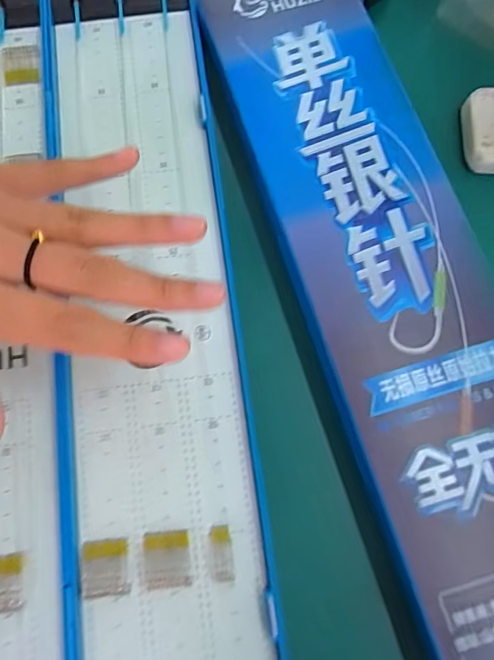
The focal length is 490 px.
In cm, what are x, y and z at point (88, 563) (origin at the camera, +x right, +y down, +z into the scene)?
(-6.9, 10.1, 21.7)

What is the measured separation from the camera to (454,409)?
0.223 meters

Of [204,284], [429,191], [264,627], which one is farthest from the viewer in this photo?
[429,191]

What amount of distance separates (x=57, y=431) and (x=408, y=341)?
168 mm

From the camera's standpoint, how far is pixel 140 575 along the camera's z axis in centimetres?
21.9

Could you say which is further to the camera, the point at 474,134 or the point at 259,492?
the point at 474,134

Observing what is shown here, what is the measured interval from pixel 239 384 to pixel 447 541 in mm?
107

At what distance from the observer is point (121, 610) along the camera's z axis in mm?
218

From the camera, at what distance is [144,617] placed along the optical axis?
0.217 meters

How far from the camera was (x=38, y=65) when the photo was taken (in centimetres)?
26.5

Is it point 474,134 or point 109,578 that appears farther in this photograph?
point 474,134

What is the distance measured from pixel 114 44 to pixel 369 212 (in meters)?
0.182

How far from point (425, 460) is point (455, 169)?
0.160 meters

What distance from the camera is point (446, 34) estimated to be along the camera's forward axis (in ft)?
0.977

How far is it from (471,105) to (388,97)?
5.1 centimetres

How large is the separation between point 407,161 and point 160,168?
129 millimetres

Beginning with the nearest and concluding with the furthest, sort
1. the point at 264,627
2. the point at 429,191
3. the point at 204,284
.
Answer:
the point at 204,284 → the point at 264,627 → the point at 429,191

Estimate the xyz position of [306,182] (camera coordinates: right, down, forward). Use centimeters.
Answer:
(3.0, -7.5, 24.2)

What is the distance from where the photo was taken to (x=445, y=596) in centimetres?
20.9

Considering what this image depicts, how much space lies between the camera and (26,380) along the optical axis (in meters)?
0.232

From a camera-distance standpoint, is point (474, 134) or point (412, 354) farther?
point (474, 134)

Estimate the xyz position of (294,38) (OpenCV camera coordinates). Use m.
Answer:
(0.026, -0.161, 0.259)

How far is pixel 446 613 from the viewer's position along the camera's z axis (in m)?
0.208
